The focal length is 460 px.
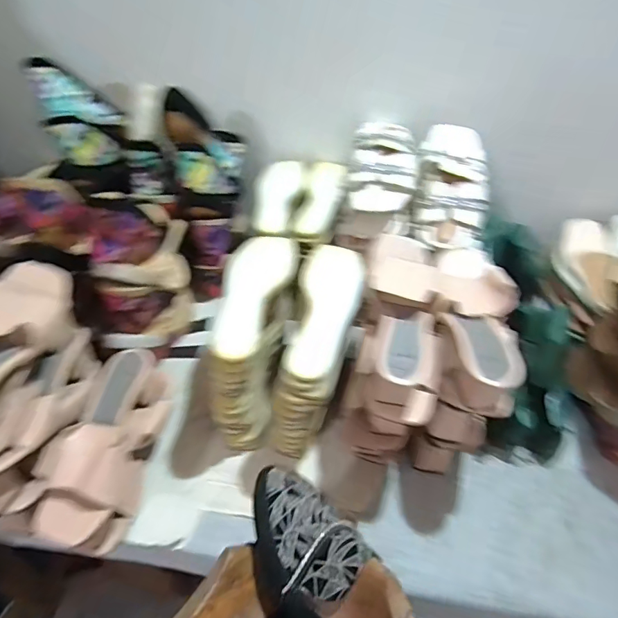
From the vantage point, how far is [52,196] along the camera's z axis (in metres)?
0.578

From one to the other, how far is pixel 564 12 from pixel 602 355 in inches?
44.64

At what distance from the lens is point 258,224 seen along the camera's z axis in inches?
30.49

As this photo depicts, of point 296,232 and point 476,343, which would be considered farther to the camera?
point 296,232

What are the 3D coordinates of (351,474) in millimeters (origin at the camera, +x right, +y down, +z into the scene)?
(61, 236, 656)

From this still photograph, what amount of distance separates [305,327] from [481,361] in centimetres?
21.4

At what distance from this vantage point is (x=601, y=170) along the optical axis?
1432 millimetres

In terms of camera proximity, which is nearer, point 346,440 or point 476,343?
point 476,343

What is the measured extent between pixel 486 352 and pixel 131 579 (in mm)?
1143

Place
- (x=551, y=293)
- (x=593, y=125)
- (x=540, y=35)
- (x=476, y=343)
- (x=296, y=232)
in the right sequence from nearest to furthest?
(x=476, y=343) → (x=296, y=232) → (x=551, y=293) → (x=540, y=35) → (x=593, y=125)

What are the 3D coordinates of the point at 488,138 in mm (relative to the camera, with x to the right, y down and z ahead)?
(606, -578, 1554)

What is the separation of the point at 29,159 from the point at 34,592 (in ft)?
3.480

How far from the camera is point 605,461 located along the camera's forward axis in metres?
0.679

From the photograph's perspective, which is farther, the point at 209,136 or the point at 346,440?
the point at 209,136

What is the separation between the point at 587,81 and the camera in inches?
54.48

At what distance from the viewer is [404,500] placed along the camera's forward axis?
2.120 ft

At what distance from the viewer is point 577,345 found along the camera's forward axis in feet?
2.743

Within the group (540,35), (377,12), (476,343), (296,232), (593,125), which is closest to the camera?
(476,343)

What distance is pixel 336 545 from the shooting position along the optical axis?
0.356 meters

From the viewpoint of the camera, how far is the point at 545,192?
5.019ft

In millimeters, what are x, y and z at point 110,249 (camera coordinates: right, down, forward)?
(-258, -77, 597)

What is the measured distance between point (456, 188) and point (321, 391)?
0.402 metres

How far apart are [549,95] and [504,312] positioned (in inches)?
46.32
